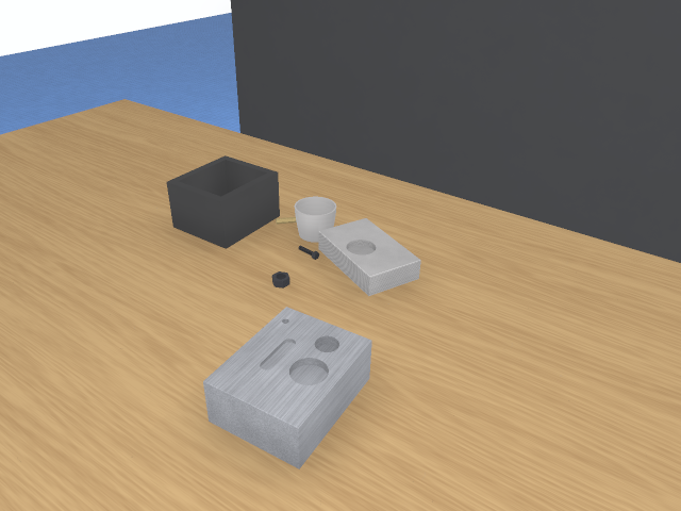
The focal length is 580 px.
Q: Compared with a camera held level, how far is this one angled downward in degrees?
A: 32 deg.
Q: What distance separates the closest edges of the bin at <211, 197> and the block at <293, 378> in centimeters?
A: 17 centimetres.
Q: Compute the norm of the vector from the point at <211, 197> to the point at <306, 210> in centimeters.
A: 11 centimetres.
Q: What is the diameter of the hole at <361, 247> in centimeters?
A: 3 centimetres.
